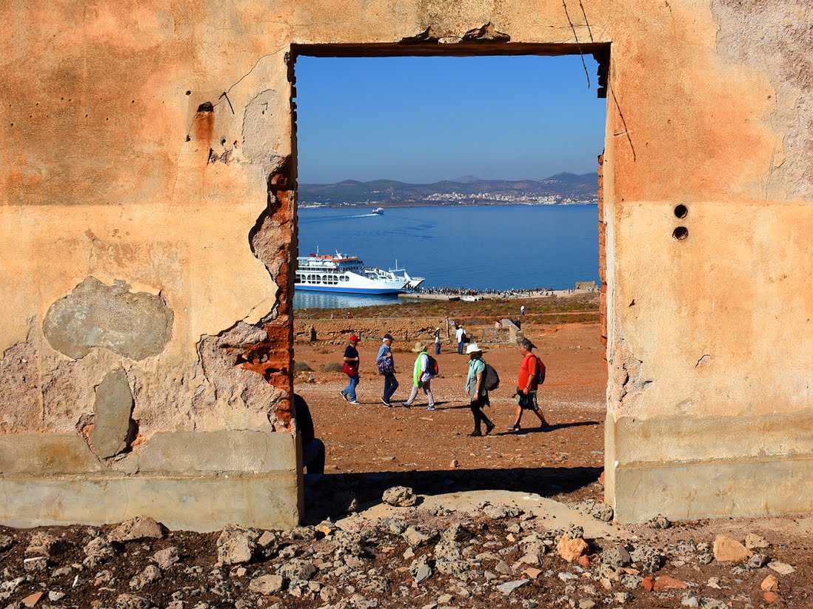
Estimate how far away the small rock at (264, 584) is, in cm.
495.3
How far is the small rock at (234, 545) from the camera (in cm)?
527.0
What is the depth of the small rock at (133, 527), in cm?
549.6
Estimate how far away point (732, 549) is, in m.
5.336
